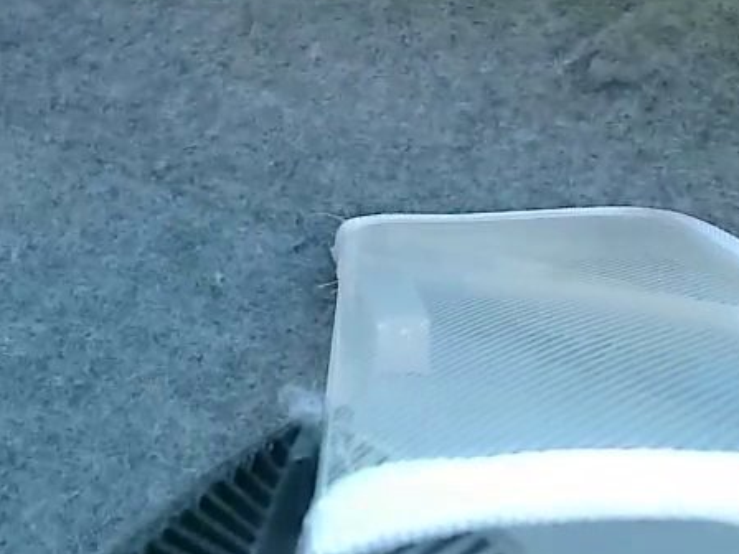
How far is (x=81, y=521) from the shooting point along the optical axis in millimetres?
270

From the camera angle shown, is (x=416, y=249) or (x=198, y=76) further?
(x=198, y=76)

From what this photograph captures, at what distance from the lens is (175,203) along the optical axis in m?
0.315

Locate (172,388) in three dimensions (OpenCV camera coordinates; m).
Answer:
(-0.077, 0.043, 0.286)

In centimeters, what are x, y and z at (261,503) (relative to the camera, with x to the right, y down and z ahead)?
(-1.6, 3.4, 11.0)

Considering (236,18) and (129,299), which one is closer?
(129,299)

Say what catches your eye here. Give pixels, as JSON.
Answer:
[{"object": "pouch", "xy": [573, 358]}]

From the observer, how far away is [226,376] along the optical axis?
286mm

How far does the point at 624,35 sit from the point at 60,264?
0.835 ft

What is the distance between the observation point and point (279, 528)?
10.9 centimetres

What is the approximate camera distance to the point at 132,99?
0.336m

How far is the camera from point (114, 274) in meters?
0.306

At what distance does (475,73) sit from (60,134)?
18.4 cm

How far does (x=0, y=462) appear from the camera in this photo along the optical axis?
0.281m

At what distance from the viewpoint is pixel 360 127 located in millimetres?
320

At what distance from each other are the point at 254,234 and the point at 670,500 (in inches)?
9.18

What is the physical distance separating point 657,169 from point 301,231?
0.142 meters

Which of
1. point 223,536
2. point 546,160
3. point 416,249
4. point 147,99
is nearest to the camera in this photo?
point 223,536
